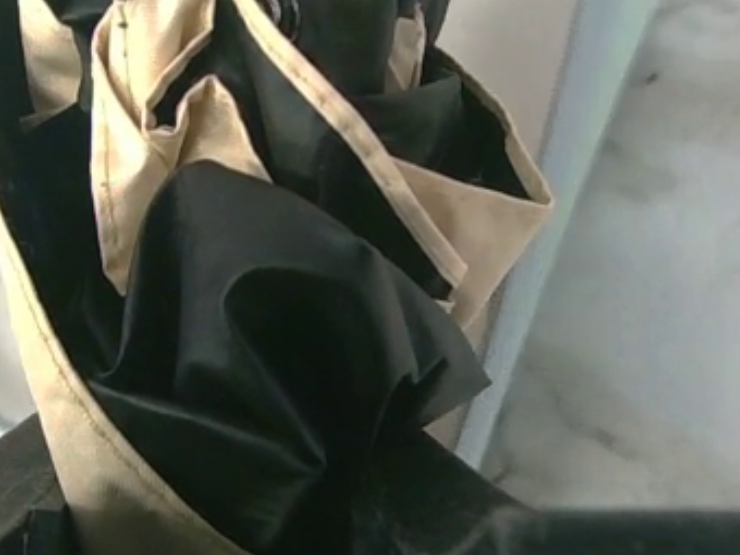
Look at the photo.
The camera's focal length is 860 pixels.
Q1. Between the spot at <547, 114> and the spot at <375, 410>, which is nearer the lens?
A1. The spot at <375, 410>.

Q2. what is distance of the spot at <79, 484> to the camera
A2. 3.1 in.

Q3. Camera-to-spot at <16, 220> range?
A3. 3.7 in.

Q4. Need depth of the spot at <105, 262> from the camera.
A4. 3.6 in.

